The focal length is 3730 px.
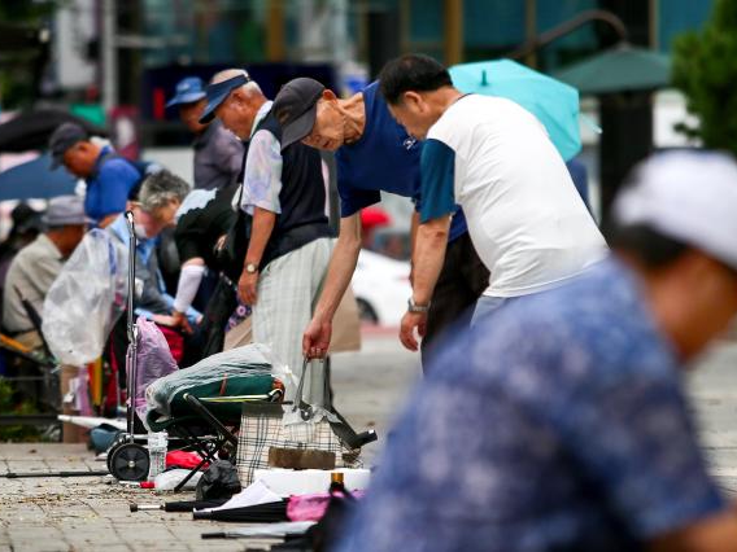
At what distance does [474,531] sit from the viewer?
18.7ft

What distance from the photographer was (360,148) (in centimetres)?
1592

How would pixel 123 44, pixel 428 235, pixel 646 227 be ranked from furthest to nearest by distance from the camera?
pixel 123 44, pixel 428 235, pixel 646 227

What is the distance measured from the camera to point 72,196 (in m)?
26.5

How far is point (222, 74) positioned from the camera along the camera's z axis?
19.2 m

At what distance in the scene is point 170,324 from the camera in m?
19.7

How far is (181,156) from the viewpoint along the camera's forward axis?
50.4 meters

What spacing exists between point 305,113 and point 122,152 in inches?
746

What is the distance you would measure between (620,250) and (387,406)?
19.5 meters

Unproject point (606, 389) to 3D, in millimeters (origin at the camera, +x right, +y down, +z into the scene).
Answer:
(346, 165, 5427)

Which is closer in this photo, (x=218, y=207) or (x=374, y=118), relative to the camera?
(x=374, y=118)

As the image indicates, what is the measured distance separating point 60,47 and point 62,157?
5261 cm

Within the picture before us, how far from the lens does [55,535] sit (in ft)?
44.6

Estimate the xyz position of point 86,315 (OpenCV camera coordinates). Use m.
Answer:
(-1.53, 0.21, 20.26)

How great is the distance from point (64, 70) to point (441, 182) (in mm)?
62591

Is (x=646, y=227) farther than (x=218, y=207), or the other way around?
(x=218, y=207)

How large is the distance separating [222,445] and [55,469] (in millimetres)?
2431

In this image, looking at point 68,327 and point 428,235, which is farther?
point 68,327

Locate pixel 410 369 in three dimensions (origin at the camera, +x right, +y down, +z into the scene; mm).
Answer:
(365, 814, 32306)

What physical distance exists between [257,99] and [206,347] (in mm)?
1270

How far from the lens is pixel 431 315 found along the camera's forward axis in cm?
1558

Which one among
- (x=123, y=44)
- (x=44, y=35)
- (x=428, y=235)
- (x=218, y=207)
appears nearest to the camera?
(x=428, y=235)

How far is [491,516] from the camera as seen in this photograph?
5643 millimetres
